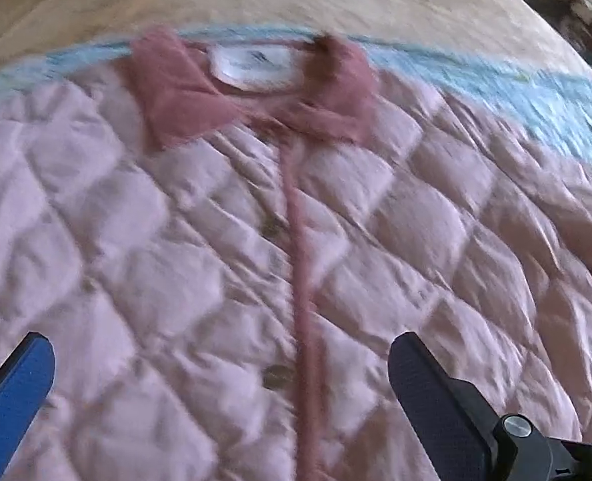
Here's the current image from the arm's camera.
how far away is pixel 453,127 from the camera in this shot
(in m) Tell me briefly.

Roughly 0.345 m.

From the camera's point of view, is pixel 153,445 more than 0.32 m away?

No

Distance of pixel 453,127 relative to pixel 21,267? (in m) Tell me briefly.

Around 0.366 m, point to point.

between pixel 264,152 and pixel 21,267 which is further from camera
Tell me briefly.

Pixel 264,152 is further.

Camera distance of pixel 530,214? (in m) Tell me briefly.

Approximately 0.285 m.

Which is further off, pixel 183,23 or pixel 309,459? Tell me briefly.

The farther one is pixel 183,23.

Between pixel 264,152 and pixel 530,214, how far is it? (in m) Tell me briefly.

About 0.216 m, straight-line.

